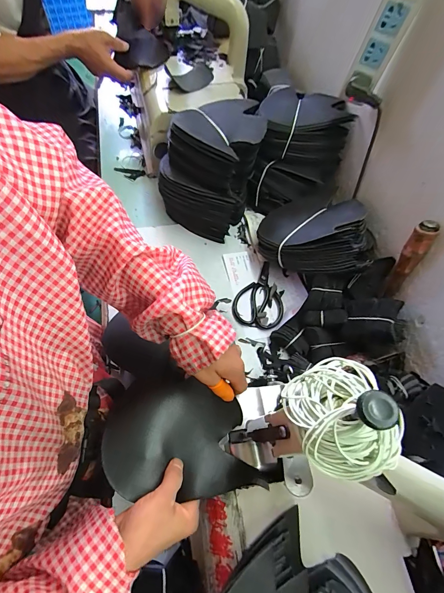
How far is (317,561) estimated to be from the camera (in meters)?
0.302

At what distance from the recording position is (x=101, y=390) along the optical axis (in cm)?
37.9

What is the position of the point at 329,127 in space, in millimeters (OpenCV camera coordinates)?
(197, -317, 665)

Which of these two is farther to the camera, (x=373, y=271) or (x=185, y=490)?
(x=373, y=271)

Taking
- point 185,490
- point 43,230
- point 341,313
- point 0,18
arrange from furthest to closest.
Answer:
point 0,18 → point 341,313 → point 185,490 → point 43,230

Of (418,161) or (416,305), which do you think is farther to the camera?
(418,161)

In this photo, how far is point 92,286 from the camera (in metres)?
0.354

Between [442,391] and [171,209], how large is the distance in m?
0.596

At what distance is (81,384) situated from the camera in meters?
0.319

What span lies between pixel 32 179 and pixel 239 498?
1.302 ft

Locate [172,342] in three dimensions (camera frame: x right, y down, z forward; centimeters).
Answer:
(-6.0, 5.6, 33.1)

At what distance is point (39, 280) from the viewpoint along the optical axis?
26.1 cm

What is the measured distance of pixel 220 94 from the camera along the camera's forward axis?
0.723m

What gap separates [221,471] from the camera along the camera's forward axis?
33.2 centimetres

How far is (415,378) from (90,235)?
569mm

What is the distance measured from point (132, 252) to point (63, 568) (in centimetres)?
29.9

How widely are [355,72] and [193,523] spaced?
0.722 metres

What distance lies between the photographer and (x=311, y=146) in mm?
665

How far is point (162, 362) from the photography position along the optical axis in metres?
0.558

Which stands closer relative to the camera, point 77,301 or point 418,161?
point 77,301

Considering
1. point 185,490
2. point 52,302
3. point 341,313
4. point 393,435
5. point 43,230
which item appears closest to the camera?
point 393,435

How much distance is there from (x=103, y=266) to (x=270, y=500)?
1.103 ft

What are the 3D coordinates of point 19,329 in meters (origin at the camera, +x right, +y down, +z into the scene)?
(-0.189, 0.032, 0.248)
